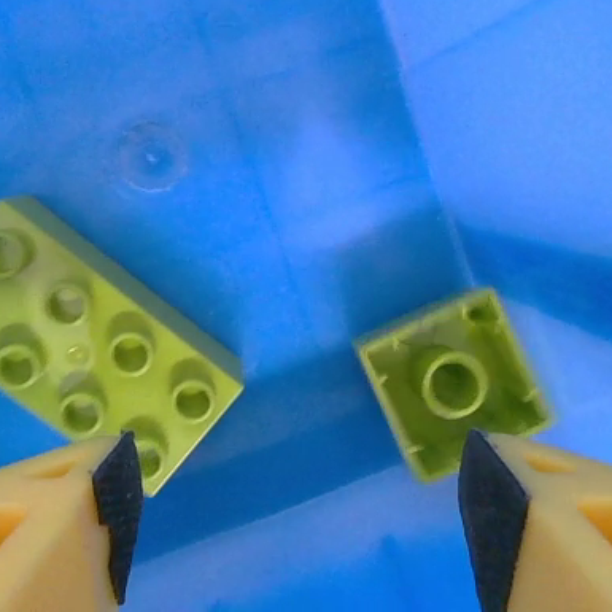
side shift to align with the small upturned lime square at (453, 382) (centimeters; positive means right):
3.4
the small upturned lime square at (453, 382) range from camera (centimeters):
13.7
